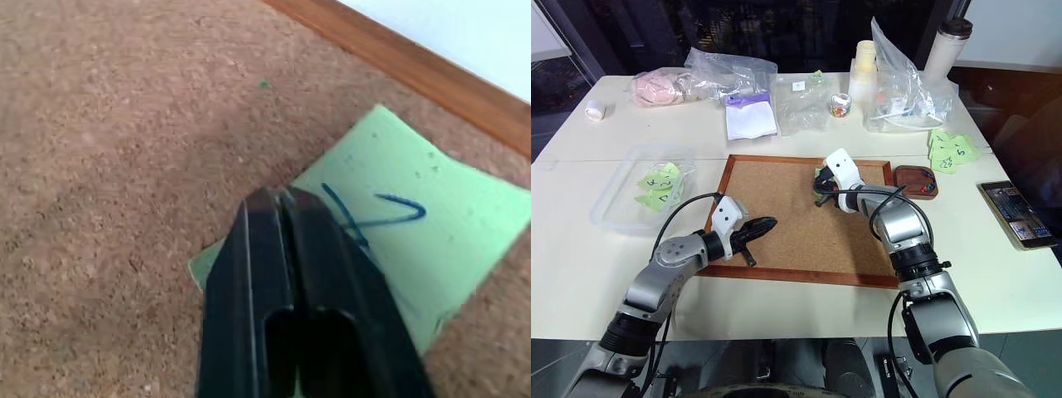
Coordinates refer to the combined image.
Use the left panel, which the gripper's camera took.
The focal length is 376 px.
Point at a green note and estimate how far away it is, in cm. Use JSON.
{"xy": [423, 230], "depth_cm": 9.7}
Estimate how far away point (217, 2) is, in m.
0.150
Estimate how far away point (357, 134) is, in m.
0.114
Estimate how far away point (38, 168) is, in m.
0.114
